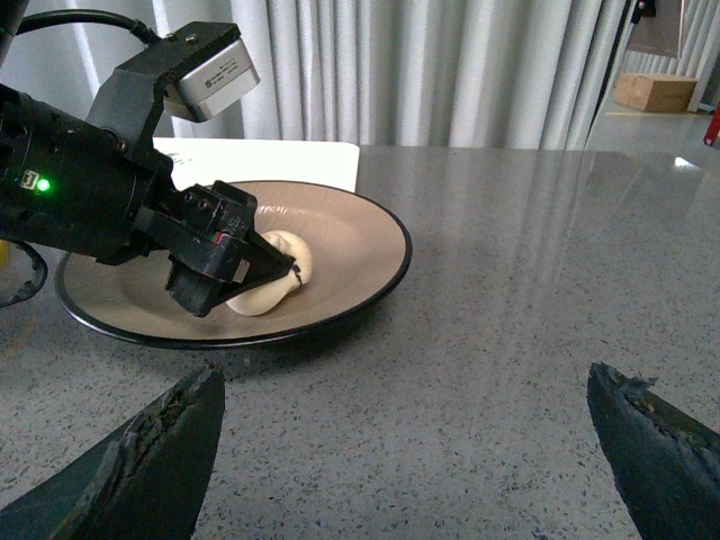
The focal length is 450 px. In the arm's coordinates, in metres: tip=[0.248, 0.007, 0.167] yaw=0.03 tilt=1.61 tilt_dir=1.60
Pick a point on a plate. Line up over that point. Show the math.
Plate: at (361, 248)
Spot straight below the gripper: below the picture
Gap right in the picture: about -0.008 m
Gap up in the picture: about 0.218 m
Picture right, in the arm's axes = (cos(yaw), sin(yaw)) = (cos(0.03), sin(0.03)) = (1.000, 0.030)
Picture up, in the arm's axes = (-sin(yaw), cos(yaw)) = (-0.030, 1.000)
Move = gap right * picture right + gap up * picture up = -0.008 * (1.000, 0.030) + 0.218 * (-0.030, 1.000) = (-0.015, 0.218) m
Goal = tip + move = (0.248, 0.007) + (-0.015, 0.218) = (0.233, 0.225) m
Distance to move = sqrt((-0.015)^2 + 0.218^2) = 0.219 m
Already lined up (within 0.02 m)? 0.219 >= 0.02, so no
